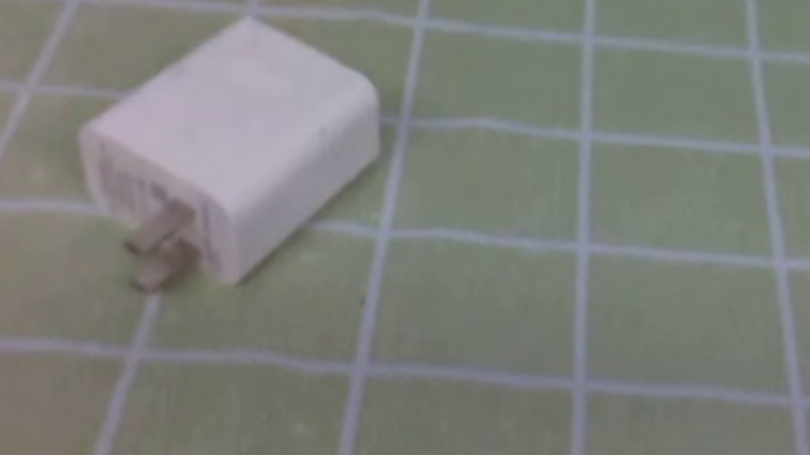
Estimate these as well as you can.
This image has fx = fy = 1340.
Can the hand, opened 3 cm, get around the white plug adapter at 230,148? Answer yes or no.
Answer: No
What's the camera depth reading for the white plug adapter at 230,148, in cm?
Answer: Around 30.6 cm
